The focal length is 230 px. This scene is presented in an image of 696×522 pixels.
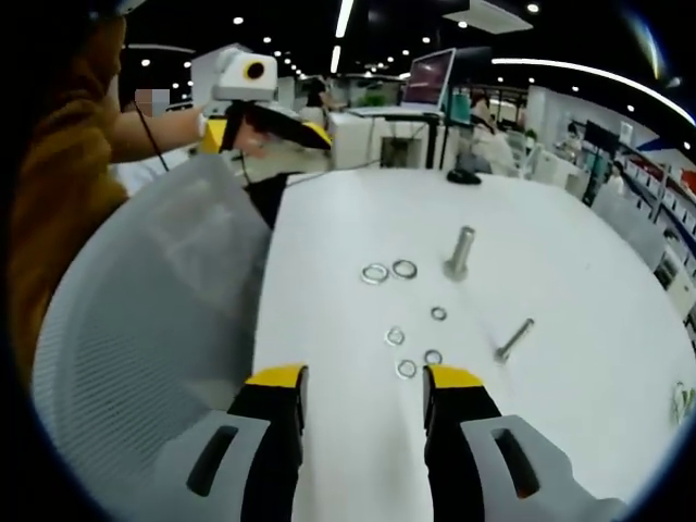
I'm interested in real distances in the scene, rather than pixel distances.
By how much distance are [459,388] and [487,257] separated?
282 mm

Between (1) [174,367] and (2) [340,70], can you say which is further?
(2) [340,70]

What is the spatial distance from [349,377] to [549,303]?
0.922ft

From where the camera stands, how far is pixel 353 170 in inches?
22.90

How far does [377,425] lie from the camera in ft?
0.488

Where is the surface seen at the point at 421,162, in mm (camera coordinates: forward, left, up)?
(1997, -627, 986)

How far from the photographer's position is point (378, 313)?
0.771ft

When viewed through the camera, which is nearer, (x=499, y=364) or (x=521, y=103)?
(x=499, y=364)

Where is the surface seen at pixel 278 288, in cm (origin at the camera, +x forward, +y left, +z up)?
(26.4, 9.2, -2.8)

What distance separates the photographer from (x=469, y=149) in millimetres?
1707

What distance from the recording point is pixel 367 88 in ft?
11.963

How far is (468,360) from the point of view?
7.41 inches

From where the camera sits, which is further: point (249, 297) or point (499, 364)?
point (249, 297)

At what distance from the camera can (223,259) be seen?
251mm

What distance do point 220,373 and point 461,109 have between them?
208.0cm

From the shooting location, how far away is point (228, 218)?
0.288 metres

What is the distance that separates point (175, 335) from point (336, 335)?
15.2 centimetres
